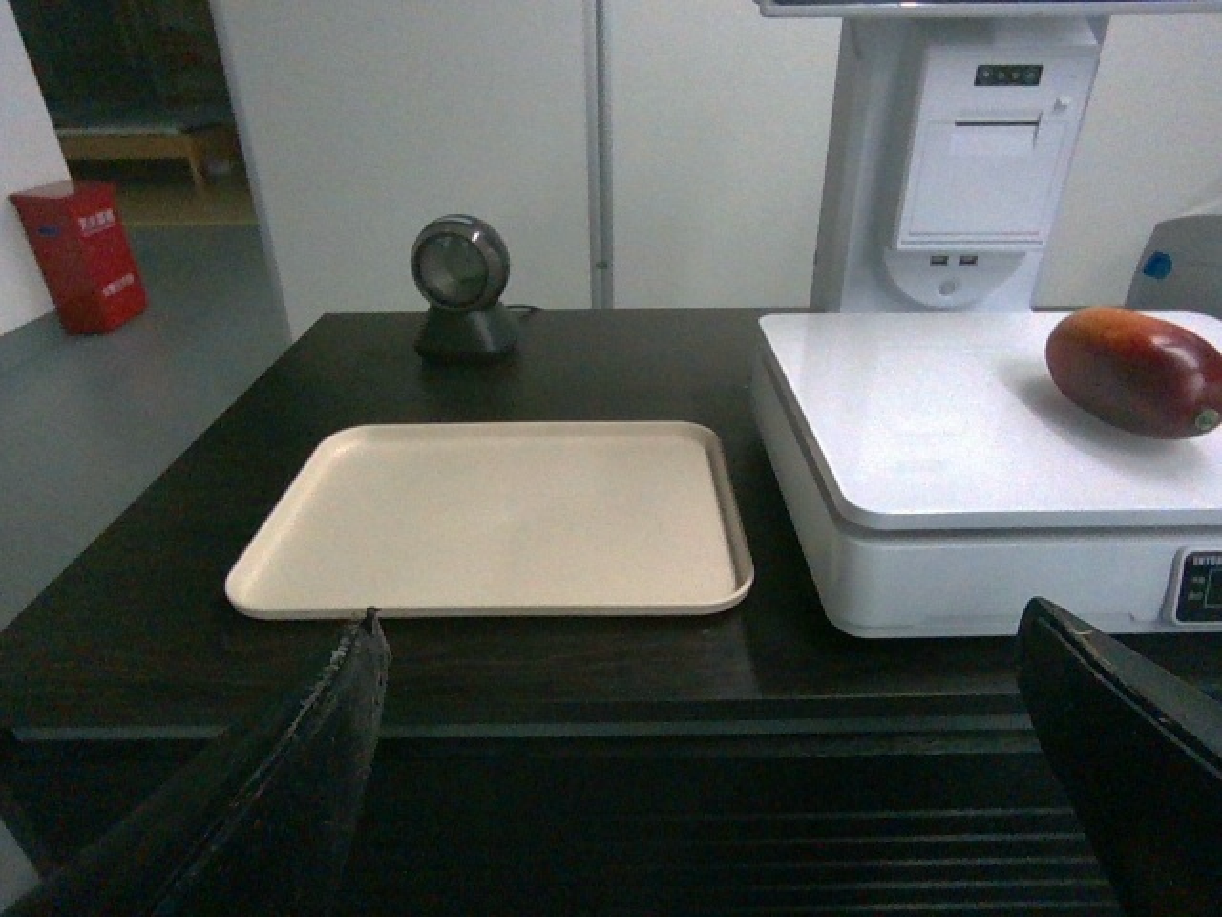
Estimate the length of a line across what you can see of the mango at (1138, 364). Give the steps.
True span ≈ 6.1 cm
Edge pixels: (1121, 428), (1151, 317)
Span in the image = √((1151 − 1121)² + (428 − 317)²) = 115 px
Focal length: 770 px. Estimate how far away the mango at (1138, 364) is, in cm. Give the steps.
Depth = focal length × true span / span in the image = 770 × 6.1 / 115 = 40.8 cm
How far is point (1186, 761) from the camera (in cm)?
7.2
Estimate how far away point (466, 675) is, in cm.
38.8
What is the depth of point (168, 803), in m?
0.07
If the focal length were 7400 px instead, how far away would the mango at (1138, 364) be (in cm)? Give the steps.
Depth = focal length × true span / span in the image = 7400 × 6.1 / 115 = 392.5 cm
